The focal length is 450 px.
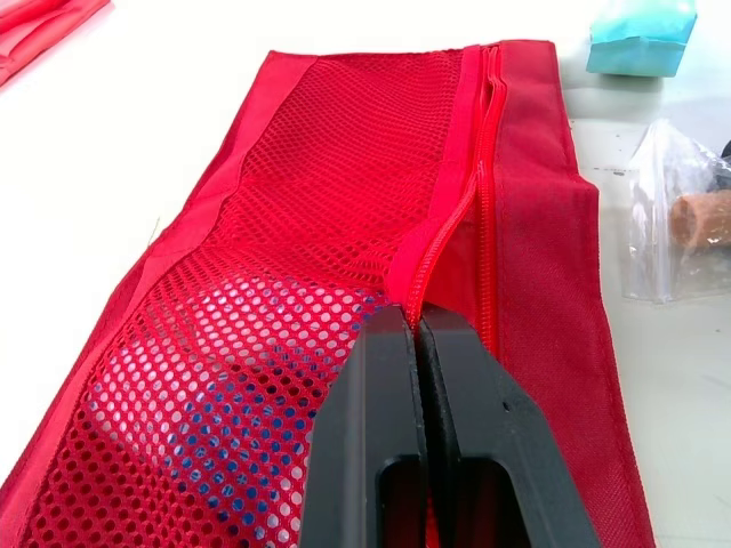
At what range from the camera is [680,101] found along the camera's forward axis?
0.221 meters

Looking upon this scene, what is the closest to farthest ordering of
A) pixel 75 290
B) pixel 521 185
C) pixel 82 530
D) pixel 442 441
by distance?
pixel 442 441 → pixel 82 530 → pixel 521 185 → pixel 75 290

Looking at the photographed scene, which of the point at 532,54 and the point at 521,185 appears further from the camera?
the point at 532,54

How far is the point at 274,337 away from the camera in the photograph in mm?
125

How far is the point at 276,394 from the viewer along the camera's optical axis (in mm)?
115

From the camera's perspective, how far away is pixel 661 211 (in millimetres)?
166

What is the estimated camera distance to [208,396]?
0.117m

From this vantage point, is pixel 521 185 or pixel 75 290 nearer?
pixel 521 185

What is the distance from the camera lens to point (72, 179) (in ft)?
0.873

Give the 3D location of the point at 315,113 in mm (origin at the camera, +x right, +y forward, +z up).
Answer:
(-24, 213, 76)

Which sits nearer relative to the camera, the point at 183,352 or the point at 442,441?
the point at 442,441

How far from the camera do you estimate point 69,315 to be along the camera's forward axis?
194 millimetres

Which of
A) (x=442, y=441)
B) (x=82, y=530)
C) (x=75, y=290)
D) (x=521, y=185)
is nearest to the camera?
(x=442, y=441)

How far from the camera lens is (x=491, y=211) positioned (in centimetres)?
14.4

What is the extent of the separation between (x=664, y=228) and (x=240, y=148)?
180mm

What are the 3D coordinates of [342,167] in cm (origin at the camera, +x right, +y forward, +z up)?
(-1.0, 18.7, 4.4)

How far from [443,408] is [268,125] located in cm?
18.6

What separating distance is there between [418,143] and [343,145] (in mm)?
33

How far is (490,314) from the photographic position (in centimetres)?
12.8

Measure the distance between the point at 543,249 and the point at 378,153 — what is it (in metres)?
0.080

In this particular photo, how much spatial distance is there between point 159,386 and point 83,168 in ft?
0.698

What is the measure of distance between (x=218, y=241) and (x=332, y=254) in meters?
0.048

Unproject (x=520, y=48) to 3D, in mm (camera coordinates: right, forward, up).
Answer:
(77, 224, 113)
